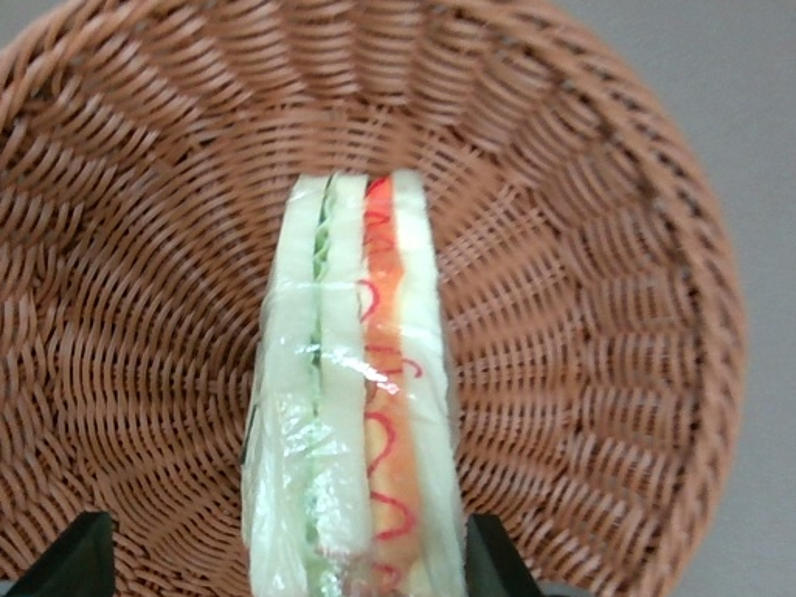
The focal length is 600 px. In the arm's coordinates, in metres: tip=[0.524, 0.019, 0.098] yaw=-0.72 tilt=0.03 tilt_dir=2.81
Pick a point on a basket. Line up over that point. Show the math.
Basket: at (42, 340)
Where the gripper would land: (294, 523)
Offset right in the image ≈ -0.110 m
Offset up in the image ≈ 0.036 m
Image right, in the arm's axes = (cos(yaw), sin(yaw)) = (cos(-0.72), sin(-0.72)) = (0.752, -0.659)
Image up, in the arm's axes = (-sin(yaw), cos(yaw)) = (0.659, 0.752)
Move = offset right × image right + offset up × image up = -0.110 × (0.752, -0.659) + 0.036 × (0.659, 0.752) = (-0.059, 0.100) m
Goal = tip + move = (0.524, 0.019) + (-0.059, 0.100) = (0.465, 0.119) m
Length of the move = √((-0.059)² + 0.100²) = 0.116 m
Lined up to begin with (within 0.02 m)? 0.116 ≥ 0.02, so no
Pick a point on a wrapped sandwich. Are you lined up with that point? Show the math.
Wrapped sandwich: at (357, 433)
Where the gripper would land: (294, 523)
Offset right in the image ≈ 0.017 m
Offset up in the image ≈ 0.028 m
Image right, in the arm's axes = (cos(yaw), sin(yaw)) = (cos(-0.72), sin(-0.72)) = (0.752, -0.659)
Image up, in the arm's axes = (-sin(yaw), cos(yaw)) = (0.659, 0.752)
Move = offset right × image right + offset up × image up = 0.017 × (0.752, -0.659) + 0.028 × (0.659, 0.752) = (0.031, 0.010) m
Goal = tip + move = (0.524, 0.019) + (0.031, 0.010) = (0.555, 0.029) m
Length of the move = √(0.031² + 0.010²) = 0.033 m
Lined up (within 0.02 m)? 0.033 ≥ 0.02, so no
